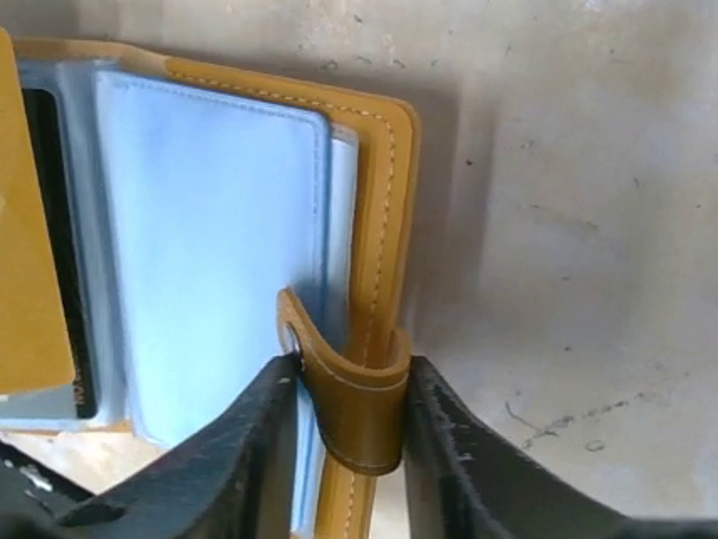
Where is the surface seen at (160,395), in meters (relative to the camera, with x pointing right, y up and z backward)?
(-0.050, -0.032, -0.183)

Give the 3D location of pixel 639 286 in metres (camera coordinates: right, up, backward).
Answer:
(0.051, -0.003, -0.130)

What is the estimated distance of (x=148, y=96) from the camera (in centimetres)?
15.0

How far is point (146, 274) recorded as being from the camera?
6.68 inches

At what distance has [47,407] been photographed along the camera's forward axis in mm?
184

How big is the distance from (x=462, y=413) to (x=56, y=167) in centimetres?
11.0

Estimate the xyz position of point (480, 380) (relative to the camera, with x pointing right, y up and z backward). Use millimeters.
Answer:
(25, -23, -152)

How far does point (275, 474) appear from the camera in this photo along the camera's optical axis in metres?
0.092

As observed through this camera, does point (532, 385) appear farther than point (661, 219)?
Yes

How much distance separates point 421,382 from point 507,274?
3.0 cm

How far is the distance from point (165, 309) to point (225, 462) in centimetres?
8.8

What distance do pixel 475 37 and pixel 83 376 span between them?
4.94 inches

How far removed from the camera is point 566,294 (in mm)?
137

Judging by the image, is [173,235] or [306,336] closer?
[306,336]

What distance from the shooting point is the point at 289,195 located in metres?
0.141

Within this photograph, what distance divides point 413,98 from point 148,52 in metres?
0.060

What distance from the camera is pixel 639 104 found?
4.67 inches

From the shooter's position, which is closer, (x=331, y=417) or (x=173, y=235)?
(x=331, y=417)

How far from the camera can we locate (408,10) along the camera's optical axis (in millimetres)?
130

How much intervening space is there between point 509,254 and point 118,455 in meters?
0.140

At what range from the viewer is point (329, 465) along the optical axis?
0.149 meters
